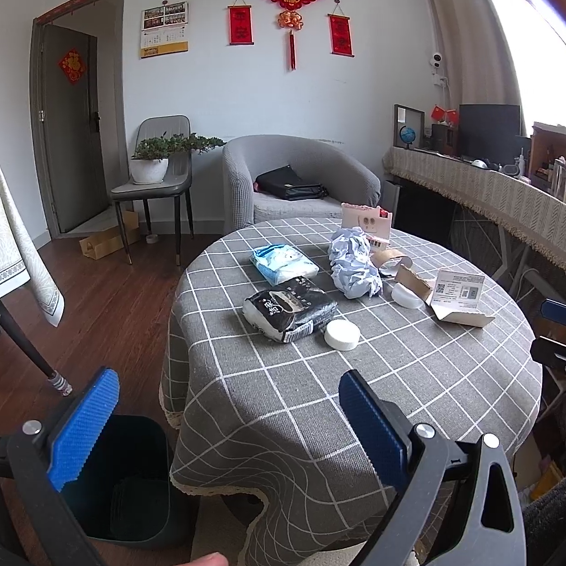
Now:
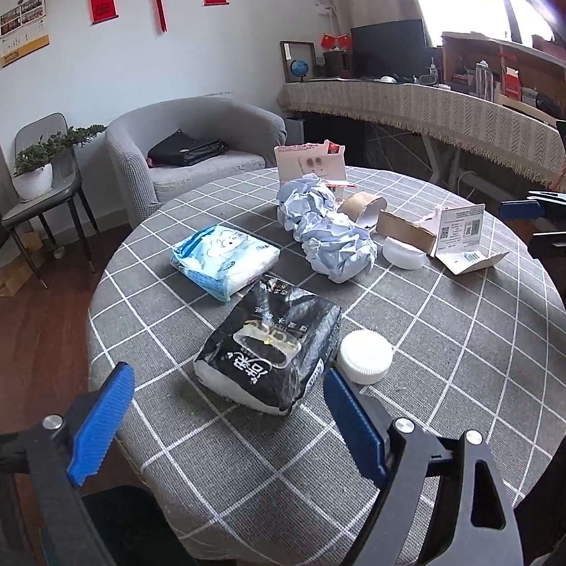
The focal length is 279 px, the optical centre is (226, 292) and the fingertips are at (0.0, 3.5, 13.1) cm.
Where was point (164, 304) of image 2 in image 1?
[237, 278]
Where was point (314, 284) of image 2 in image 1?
[333, 294]
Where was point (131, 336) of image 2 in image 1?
[211, 287]
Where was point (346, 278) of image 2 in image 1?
[354, 296]
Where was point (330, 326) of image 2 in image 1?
[326, 310]
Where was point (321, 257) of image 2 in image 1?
[340, 276]
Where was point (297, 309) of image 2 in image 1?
[310, 295]
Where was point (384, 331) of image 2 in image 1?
[363, 330]
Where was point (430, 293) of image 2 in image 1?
[411, 324]
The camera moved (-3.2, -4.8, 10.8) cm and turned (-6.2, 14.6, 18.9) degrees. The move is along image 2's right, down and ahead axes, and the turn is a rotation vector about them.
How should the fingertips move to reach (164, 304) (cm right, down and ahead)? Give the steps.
In image 1: (237, 278)
Lens distortion: small
Without the rotation = (237, 278) rotated by (6.2, -14.6, -18.9) degrees = (155, 256)
Disparity in y = 256 - 304 = -48 px
Pixels from centre = 256 - 292 = -36 px
Depth = (focal length × move down - pixels from centre × move ahead) / disparity = (279 × (-4.8) - (-36) × 10.8) / (-48) = (-1339.2 - (-388.8)) / (-48) = -950.4 / (-48) = 19.8 cm
Right of the camera = (x - centre x) × depth / focal length = (164 - 226) × 19.8 / 279 = -4.4 cm
Down from the camera = (y - centre y) × depth / focal length = (304 - 292) × 19.8 / 279 = 0.9 cm
Offset = (right, down, depth) - fingertips = (-4.4, 0.9, 19.8) - (0.0, 3.5, 13.1) = (-4.4, -2.6, 6.7) cm
Between the fingers? no
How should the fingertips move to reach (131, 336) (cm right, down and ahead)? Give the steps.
In image 1: (211, 287)
Lens distortion: small
Without the rotation = (211, 287) rotated by (6.2, -14.6, -18.9) degrees = (132, 274)
Disparity in y = 274 - 336 = -62 px
Pixels from centre = 274 - 292 = -18 px
Depth = (focal length × move down - pixels from centre × move ahead) / disparity = (279 × (-4.8) - (-18) × 10.8) / (-62) = (-1339.2 - (-194.4)) / (-62) = -1144.8 / (-62) = 18.5 cm
Right of the camera ≈ -6.7 cm
Down from the camera ≈ 3.1 cm
Offset = (right, down, depth) - fingertips = (-6.7, 3.1, 18.5) - (0.0, 3.5, 13.1) = (-6.7, -0.4, 5.4) cm
Between the fingers? no
